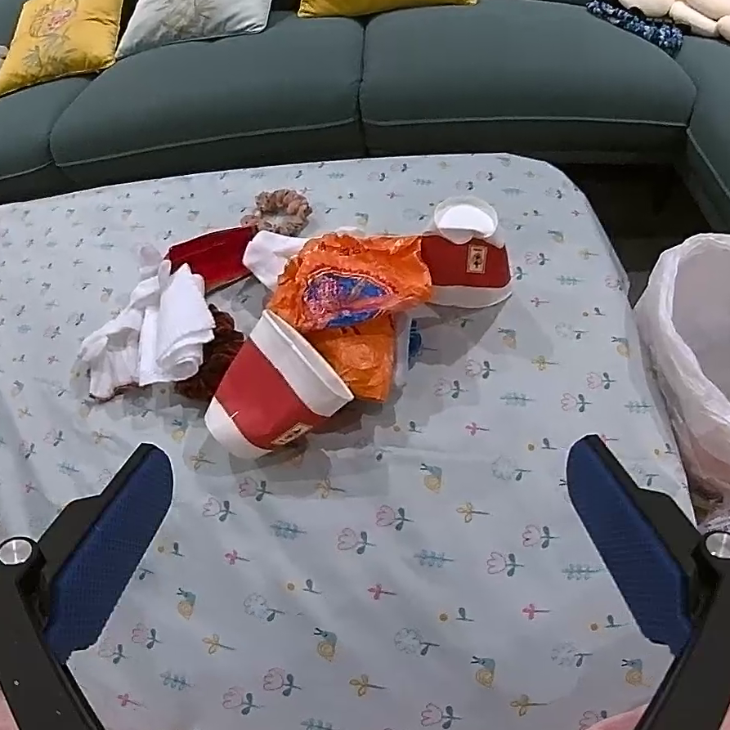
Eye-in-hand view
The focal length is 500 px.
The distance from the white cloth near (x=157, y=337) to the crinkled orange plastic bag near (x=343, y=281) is 157 millimeters.
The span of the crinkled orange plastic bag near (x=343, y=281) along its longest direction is 120 millimeters.
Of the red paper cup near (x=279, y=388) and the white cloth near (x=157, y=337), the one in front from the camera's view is the red paper cup.
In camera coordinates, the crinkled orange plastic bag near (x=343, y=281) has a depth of 373 millimeters.
